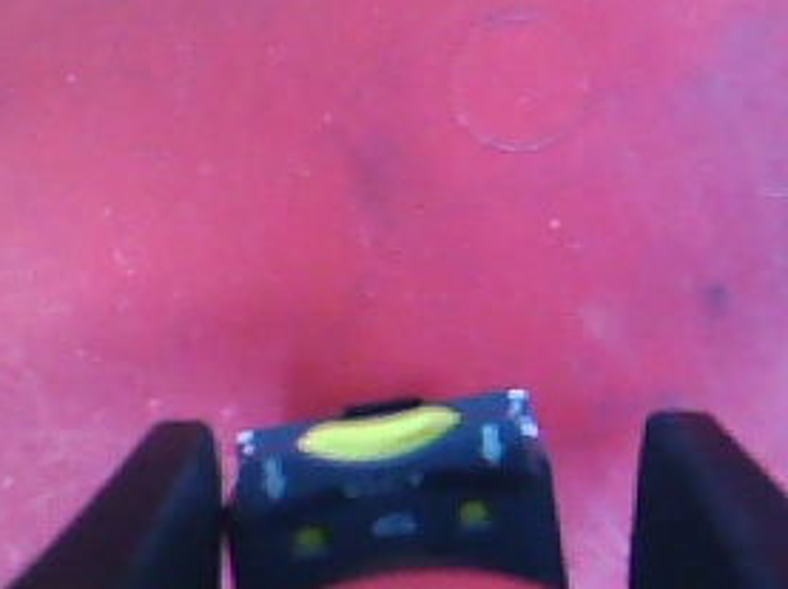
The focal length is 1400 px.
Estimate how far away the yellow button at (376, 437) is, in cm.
12.6
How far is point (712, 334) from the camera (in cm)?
16.8
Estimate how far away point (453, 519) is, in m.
0.12
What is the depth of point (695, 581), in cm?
9.7
